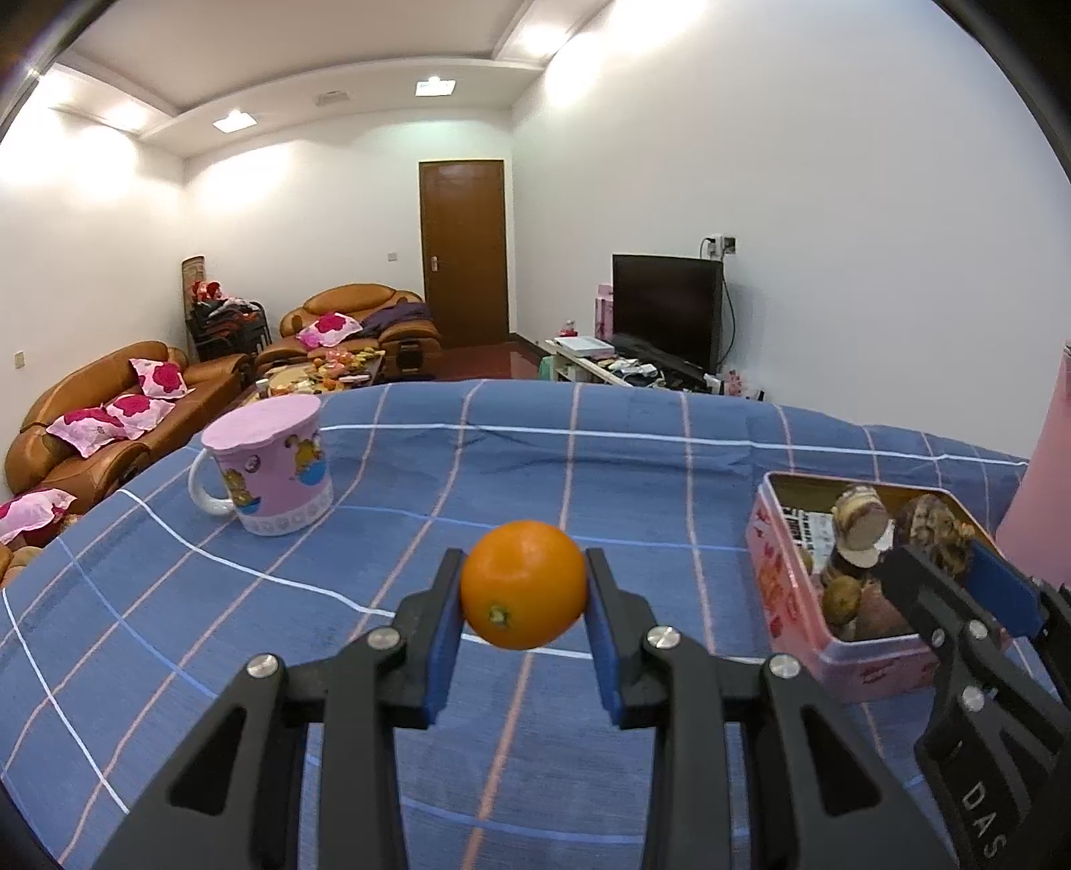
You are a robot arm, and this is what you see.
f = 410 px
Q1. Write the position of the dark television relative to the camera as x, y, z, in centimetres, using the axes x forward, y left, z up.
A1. (158.8, -61.5, 67.1)

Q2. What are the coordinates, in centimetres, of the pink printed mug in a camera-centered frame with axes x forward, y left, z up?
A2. (23.6, 17.3, 0.6)

